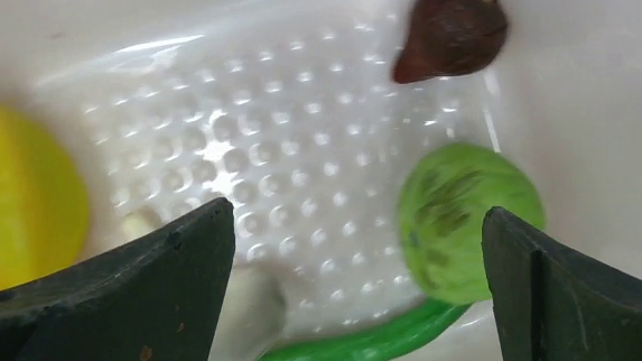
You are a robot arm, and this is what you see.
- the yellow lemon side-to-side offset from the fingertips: 0.165 m left
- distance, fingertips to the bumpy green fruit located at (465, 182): 0.069 m
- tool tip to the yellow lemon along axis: 0.043 m
